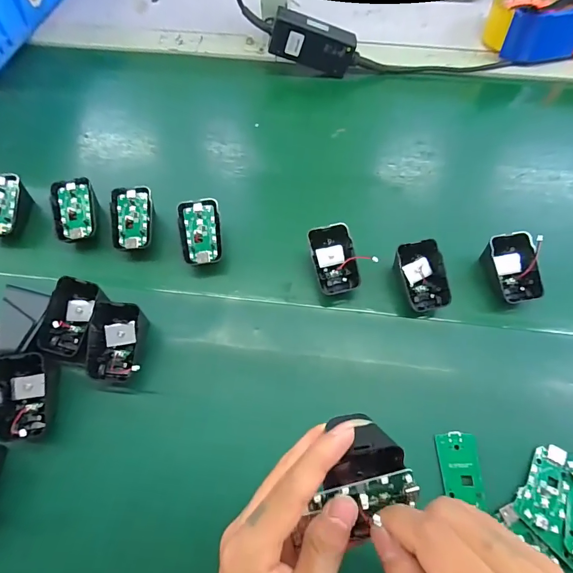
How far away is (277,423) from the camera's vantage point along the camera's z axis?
34.9 cm

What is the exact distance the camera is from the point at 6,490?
32.2cm

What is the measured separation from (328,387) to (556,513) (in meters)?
0.20

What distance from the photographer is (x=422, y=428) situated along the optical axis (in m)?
0.33

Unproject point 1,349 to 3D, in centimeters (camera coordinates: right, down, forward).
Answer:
(-24.4, 5.4, 33.1)

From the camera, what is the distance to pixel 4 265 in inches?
17.99

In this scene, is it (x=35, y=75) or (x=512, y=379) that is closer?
(x=512, y=379)

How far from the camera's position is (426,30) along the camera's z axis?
61.2cm

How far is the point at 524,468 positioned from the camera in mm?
314

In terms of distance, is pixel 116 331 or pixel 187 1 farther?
pixel 187 1

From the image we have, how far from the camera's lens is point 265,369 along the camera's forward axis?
361mm

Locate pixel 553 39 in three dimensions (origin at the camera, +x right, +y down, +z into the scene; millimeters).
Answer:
(388, -359, 544)

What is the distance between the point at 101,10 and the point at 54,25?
8.1 cm

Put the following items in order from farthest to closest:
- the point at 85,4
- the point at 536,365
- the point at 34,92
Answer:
the point at 85,4, the point at 34,92, the point at 536,365

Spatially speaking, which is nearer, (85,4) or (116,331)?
(116,331)

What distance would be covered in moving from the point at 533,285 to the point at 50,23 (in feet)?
2.66

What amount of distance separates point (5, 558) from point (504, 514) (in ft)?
1.31

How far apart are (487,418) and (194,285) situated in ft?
1.03

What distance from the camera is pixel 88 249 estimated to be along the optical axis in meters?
0.44

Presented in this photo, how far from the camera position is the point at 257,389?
35.8 cm

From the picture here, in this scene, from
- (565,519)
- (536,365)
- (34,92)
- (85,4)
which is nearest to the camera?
(565,519)

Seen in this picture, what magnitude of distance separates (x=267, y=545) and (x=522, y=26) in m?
0.71

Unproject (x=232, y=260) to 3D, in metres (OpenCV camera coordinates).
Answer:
(-0.108, -0.053, 0.765)
